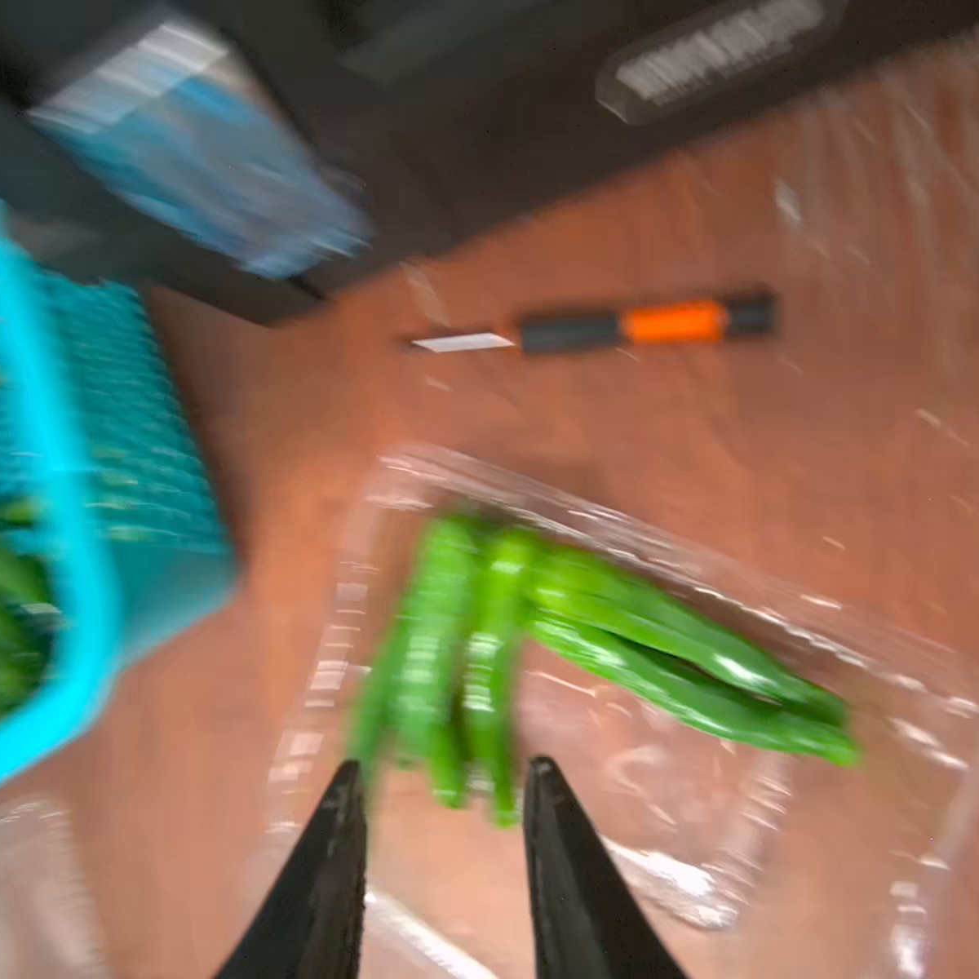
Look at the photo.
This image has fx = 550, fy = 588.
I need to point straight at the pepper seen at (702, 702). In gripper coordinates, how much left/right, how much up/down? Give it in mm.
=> Right by 79 millimetres; down by 53 millimetres.
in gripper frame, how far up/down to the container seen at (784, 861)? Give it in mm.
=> Down by 102 millimetres.
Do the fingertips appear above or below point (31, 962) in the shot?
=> Above.
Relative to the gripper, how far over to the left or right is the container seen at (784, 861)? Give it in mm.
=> Right by 109 millimetres.
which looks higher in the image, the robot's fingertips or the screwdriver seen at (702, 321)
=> The screwdriver seen at (702, 321).
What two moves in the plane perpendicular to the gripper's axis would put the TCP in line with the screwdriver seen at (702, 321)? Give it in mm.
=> Right by 87 millimetres; up by 48 millimetres.
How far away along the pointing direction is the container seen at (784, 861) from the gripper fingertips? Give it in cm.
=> About 5 centimetres.
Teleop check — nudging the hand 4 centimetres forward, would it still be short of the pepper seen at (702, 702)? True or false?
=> True.
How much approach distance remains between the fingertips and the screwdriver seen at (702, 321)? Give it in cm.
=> About 14 centimetres.
